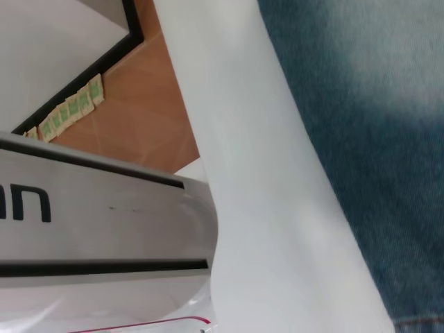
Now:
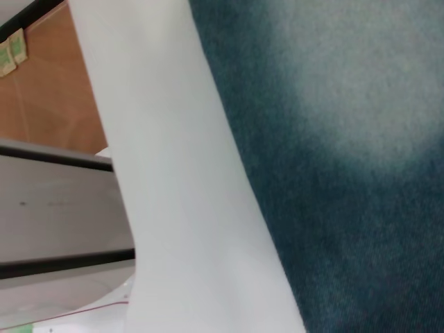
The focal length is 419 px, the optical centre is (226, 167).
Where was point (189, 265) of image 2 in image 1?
[258, 217]
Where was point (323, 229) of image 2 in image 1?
[377, 174]
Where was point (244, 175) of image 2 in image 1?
[306, 136]
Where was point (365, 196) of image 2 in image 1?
[414, 142]
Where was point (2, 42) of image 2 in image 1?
[82, 87]
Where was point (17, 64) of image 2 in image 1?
[95, 106]
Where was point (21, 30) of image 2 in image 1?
[99, 75]
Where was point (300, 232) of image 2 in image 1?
[356, 178]
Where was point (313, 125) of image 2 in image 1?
[366, 87]
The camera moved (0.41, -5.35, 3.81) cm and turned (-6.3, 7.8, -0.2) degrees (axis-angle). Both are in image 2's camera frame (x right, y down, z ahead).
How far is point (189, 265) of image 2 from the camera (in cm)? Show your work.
Same point in image 1: (258, 217)
Lens distortion: small
Corrected for the turn = (258, 217) rotated by (6.3, -7.8, 0.2) degrees = (201, 171)
Disparity in y = 171 - 265 = -94 px
Pixels from centre = 171 - 167 = 4 px
Depth = (focal length * move down - pixels from centre * move ahead) / disparity = (419 * (-5.35) - 4 * 3.81) / (-94) = (-2241.65 - 15.24) / (-94) = -2256.89 / (-94) = 24.0 cm
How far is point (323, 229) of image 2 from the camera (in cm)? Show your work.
Same point in image 1: (377, 174)
Lens distortion: small
Corrected for the turn = (377, 174) rotated by (6.3, -7.8, 0.2) degrees = (316, 129)
Disparity in y = 129 - 229 = -100 px
Pixels from centre = 129 - 167 = -38 px
Depth = (focal length * move down - pixels from centre * move ahead) / disparity = (419 * (-5.35) - (-38) * 3.81) / (-100) = (-2241.65 - (-144.78)) / (-100) = -2096.87 / (-100) = 21.0 cm
